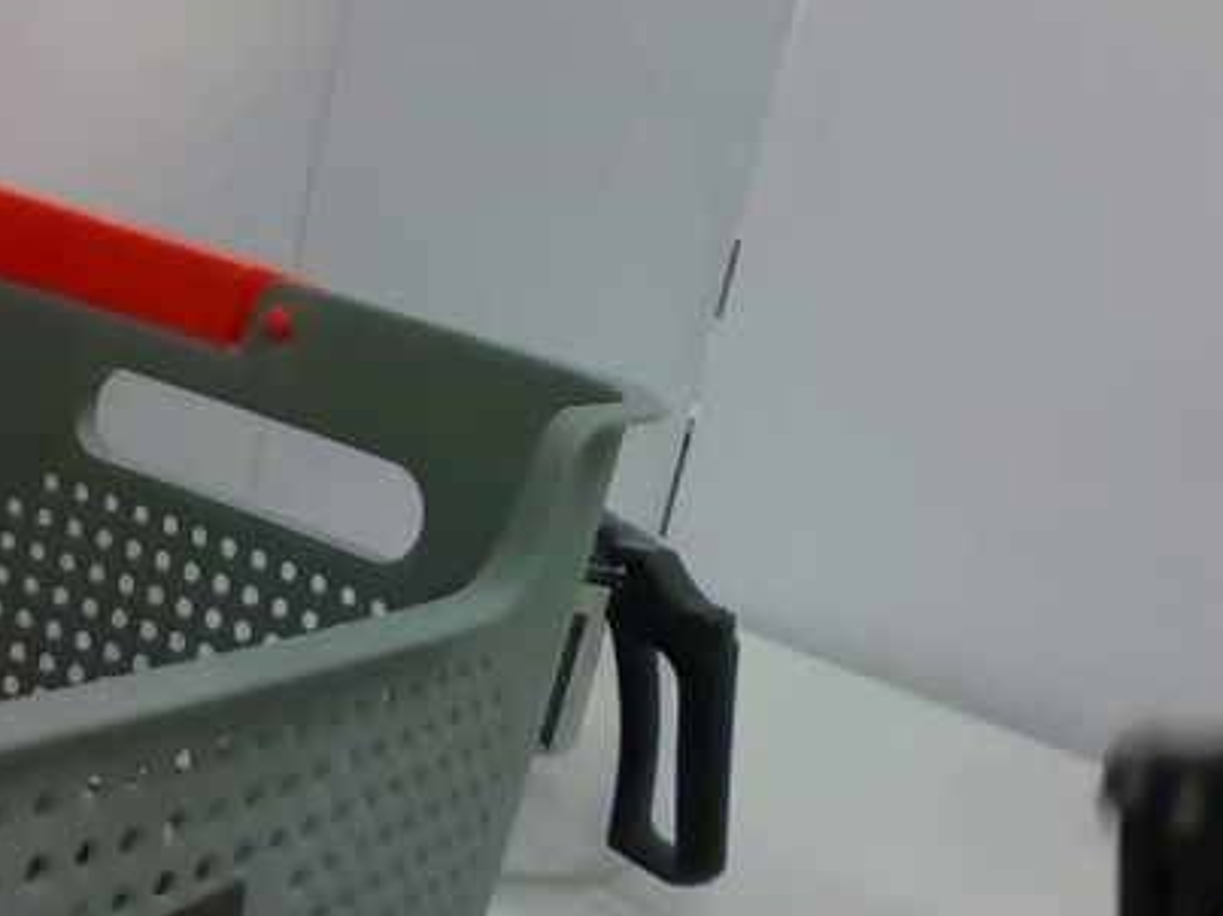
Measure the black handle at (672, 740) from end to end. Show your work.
True span ≈ 11.0 cm
Edges: (666, 551), (677, 885)
Span in the image = sqrt((677 - 666)^2 + (885 - 551)^2) = 334 px
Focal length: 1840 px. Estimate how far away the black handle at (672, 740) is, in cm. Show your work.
Depth = focal length * true span / span in the image = 1840 * 11.0 / 334 = 60.6 cm
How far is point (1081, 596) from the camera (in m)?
0.949
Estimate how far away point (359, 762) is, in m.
0.336
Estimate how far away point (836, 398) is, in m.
1.002
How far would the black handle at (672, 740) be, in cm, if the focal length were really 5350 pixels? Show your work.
Depth = focal length * true span / span in the image = 5350 * 11.0 / 334 = 176.2 cm
